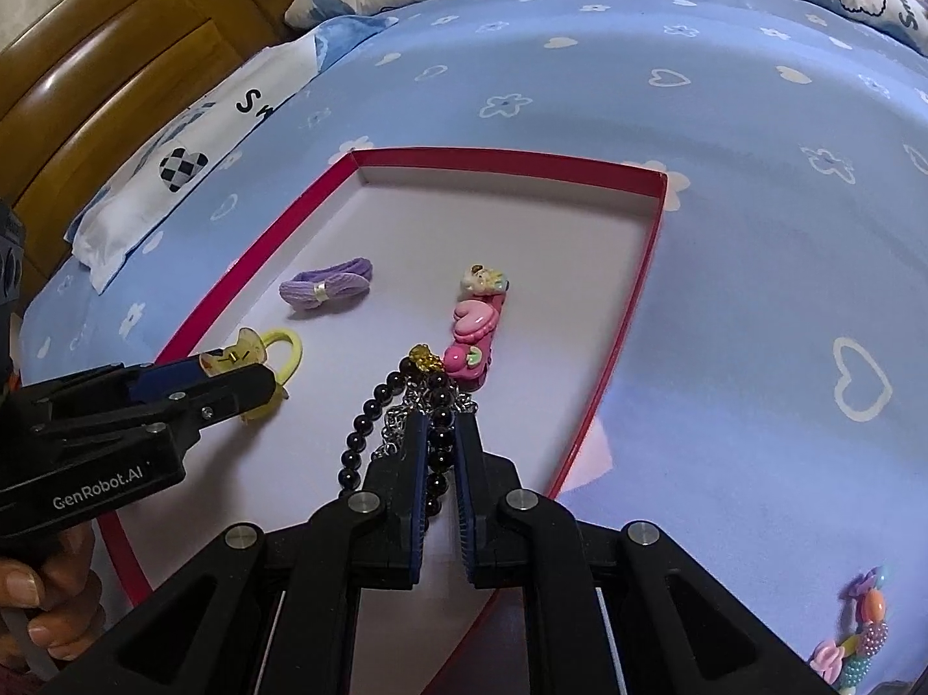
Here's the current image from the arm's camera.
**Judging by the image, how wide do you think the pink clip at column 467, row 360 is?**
1.6 centimeters

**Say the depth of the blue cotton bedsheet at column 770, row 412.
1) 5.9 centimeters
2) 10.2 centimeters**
2) 10.2 centimeters

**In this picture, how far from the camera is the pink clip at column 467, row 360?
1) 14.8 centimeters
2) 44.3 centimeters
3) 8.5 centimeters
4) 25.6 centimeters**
1) 14.8 centimeters

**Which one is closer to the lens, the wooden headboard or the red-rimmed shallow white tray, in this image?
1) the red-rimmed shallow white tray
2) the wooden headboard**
1) the red-rimmed shallow white tray

